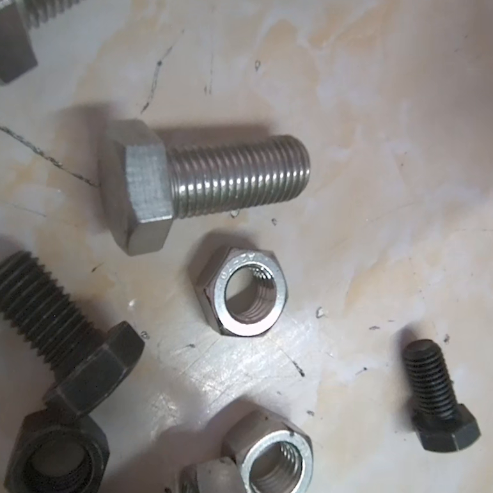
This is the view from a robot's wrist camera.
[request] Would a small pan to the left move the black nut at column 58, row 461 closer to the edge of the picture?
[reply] no
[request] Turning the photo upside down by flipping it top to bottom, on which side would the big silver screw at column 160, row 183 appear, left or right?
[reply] left
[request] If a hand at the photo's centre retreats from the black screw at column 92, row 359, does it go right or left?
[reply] right
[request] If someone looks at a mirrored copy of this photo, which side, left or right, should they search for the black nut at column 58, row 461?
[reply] right
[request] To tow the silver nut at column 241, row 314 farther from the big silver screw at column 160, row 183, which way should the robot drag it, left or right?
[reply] right
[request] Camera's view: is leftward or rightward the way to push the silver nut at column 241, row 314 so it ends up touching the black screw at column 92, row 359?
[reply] leftward
